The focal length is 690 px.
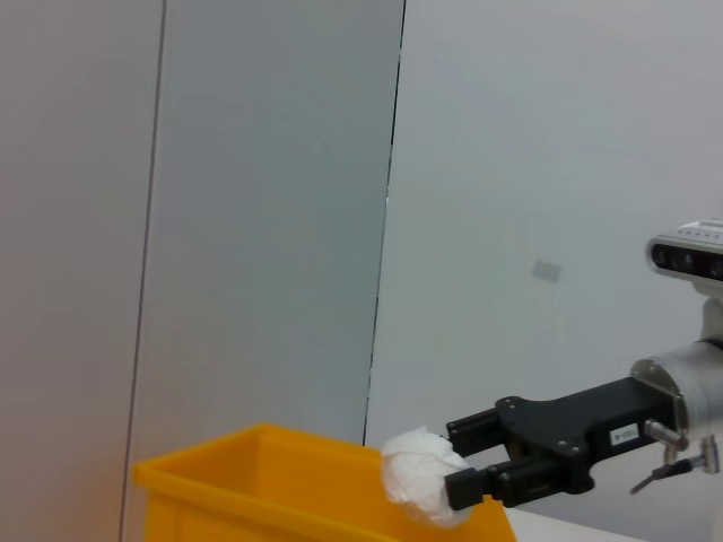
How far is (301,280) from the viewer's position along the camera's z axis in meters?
0.702

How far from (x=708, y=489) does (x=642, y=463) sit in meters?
0.073

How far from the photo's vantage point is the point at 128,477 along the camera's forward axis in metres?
0.502

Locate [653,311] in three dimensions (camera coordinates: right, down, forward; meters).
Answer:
(0.341, 0.042, 0.790)

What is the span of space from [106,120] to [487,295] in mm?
524

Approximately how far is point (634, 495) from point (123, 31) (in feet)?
2.335

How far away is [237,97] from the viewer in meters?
0.576

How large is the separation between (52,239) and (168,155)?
0.388ft

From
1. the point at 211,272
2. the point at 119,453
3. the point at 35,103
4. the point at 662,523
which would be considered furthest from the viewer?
the point at 662,523

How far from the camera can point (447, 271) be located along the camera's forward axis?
0.857 meters

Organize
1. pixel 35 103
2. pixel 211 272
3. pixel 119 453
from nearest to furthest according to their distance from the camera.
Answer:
pixel 35 103 → pixel 119 453 → pixel 211 272

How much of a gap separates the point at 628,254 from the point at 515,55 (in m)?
0.271

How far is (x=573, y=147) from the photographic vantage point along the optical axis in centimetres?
81.4

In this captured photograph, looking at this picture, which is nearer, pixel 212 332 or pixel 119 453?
pixel 119 453

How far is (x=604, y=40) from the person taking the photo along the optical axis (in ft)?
2.632

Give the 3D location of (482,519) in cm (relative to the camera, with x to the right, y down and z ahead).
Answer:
(8.5, 16.3, 45.9)

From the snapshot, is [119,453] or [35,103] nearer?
[35,103]

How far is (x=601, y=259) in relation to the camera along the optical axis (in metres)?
0.806

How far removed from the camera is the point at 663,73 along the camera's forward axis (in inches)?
30.92

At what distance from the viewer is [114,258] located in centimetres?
47.0

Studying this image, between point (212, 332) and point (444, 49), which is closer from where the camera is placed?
point (212, 332)

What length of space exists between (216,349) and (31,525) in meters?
0.198

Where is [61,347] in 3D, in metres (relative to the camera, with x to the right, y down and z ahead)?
(-0.184, 0.046, 0.437)
